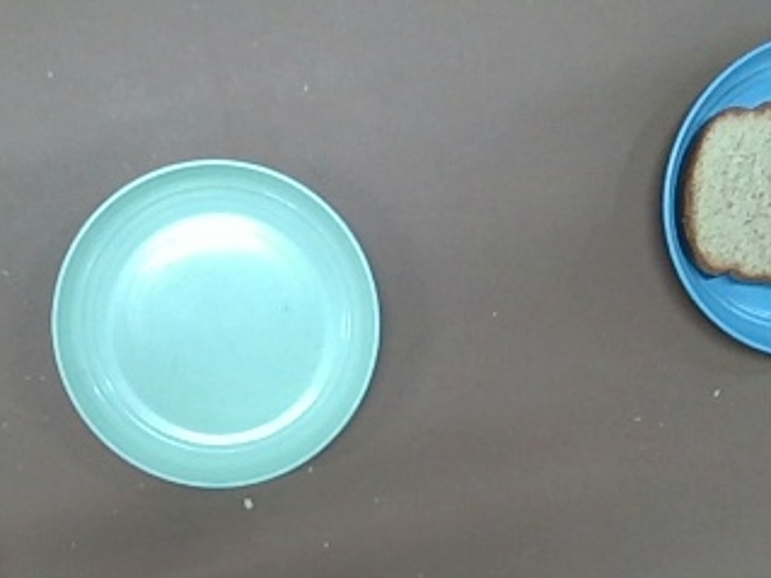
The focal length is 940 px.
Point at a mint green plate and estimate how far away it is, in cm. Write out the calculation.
Location: (216, 308)
Edges: (216, 160), (216, 487)
Size in pixels = 487 - 160 = 327 px
Physical size: about 19.9 cm
Depth = focal length * physical size / size in pixels = 940 * 19.9 / 327 = 57.2 cm
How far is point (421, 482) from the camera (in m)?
0.608
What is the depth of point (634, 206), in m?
0.585
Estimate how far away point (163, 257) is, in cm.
57.6
